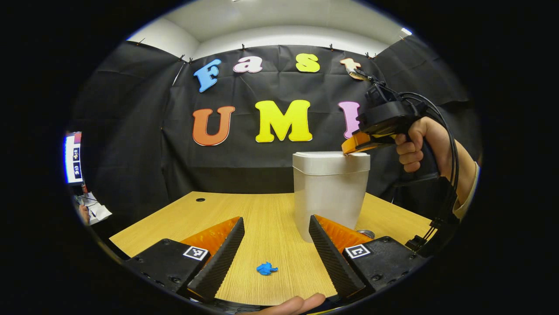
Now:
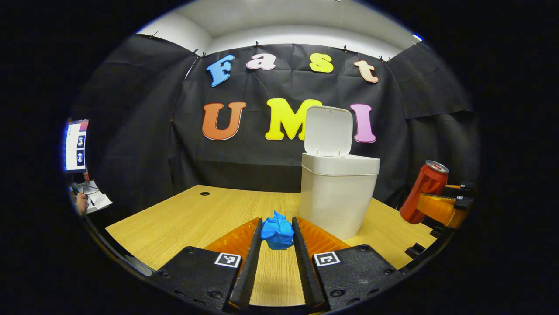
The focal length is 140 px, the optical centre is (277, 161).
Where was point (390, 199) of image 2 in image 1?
[384, 193]
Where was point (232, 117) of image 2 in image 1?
[221, 122]
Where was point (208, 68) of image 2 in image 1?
[196, 73]
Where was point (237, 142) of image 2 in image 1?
[228, 147]
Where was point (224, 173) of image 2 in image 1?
[218, 178]
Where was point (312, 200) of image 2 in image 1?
[306, 199]
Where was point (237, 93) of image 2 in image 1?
[225, 98]
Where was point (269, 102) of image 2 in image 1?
[257, 105]
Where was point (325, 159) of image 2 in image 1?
[315, 159]
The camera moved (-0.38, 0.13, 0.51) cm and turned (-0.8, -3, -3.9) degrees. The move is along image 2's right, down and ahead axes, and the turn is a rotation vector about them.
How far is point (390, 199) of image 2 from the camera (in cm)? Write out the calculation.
Same point in image 1: (384, 193)
Lens distortion: too large to triangulate
Depth: about 70.4 cm
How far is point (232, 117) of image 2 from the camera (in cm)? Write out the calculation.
Same point in image 1: (221, 122)
Lens distortion: too large to triangulate
Depth: about 77.3 cm
